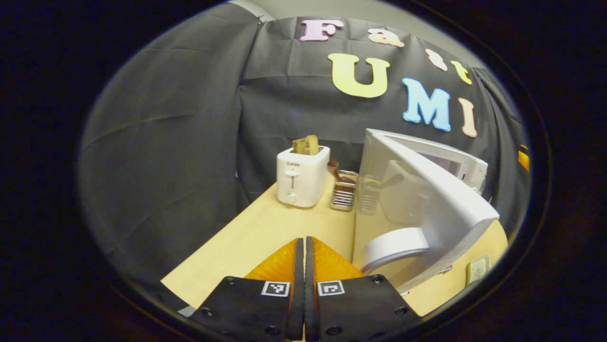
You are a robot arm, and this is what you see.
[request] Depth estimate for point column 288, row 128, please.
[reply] 78.5 centimetres
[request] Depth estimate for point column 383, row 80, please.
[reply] 60.1 centimetres
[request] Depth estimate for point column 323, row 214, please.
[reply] 46.3 centimetres
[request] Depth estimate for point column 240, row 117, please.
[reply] 77.1 centimetres
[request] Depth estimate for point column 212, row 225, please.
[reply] 67.6 centimetres
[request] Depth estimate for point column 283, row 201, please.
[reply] 48.9 centimetres
